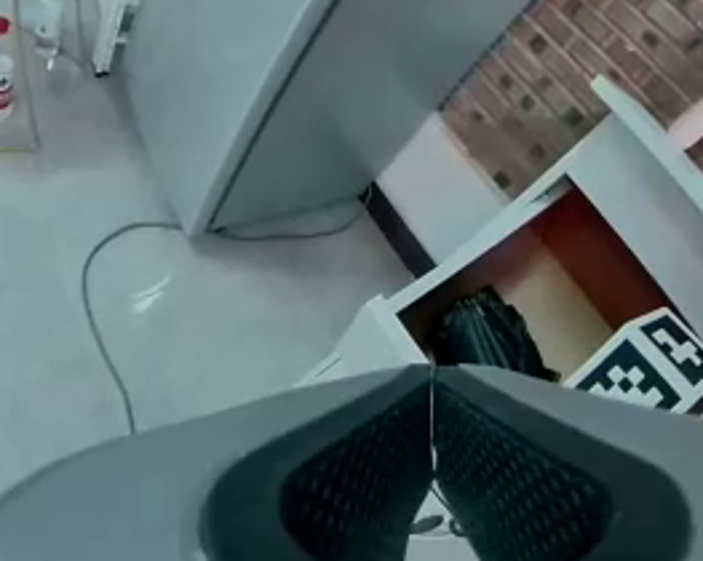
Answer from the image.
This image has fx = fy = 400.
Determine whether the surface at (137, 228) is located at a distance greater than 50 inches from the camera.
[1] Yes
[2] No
2
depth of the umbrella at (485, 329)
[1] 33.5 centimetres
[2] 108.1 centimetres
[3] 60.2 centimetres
1
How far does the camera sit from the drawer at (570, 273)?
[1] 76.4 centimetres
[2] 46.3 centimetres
2
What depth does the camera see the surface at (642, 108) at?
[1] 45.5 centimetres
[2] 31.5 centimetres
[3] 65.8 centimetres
3
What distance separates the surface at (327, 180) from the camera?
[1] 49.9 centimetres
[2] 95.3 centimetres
2
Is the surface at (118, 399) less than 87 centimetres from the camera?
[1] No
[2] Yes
2
